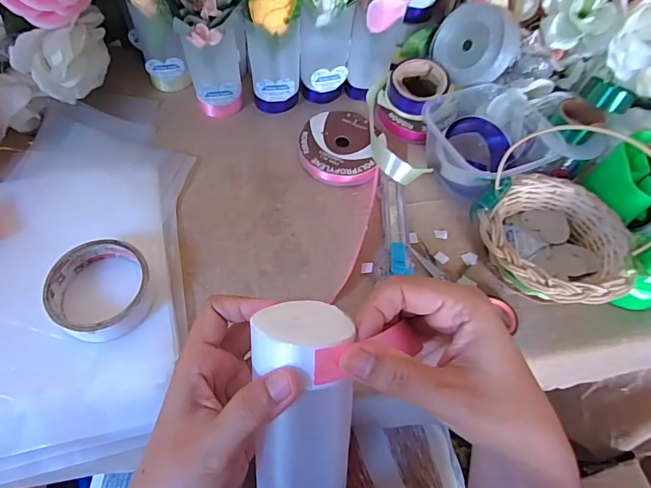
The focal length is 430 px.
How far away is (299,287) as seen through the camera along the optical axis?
399 mm

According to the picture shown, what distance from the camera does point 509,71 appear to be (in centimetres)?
49.1

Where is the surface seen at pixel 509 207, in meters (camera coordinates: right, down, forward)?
(0.179, -0.036, 0.438)

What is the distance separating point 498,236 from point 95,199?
1.280 feet

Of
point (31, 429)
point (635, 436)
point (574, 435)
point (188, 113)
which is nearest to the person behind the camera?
point (31, 429)

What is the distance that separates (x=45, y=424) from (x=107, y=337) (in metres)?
0.075

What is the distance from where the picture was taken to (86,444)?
1.019 ft

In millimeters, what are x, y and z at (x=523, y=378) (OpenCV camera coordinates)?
(100, 68, 225)

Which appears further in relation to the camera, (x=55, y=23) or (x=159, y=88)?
(x=159, y=88)

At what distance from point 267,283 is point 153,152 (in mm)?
205

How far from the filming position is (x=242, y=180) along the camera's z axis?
454 millimetres

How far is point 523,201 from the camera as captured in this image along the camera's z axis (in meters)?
0.443

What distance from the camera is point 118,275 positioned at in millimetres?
380

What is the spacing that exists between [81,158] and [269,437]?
381 millimetres

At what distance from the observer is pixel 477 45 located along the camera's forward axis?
0.471 m

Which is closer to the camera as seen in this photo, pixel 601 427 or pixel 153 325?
pixel 153 325

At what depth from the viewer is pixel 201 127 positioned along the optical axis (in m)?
0.491

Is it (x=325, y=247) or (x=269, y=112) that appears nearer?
(x=325, y=247)

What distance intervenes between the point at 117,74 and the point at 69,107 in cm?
9.5

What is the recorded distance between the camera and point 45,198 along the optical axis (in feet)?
1.343

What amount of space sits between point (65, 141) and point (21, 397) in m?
0.277

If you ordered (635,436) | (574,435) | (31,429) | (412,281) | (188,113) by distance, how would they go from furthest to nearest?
(574,435) → (635,436) → (188,113) → (31,429) → (412,281)

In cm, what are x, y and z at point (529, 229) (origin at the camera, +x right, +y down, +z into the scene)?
(19.8, -1.5, 43.6)
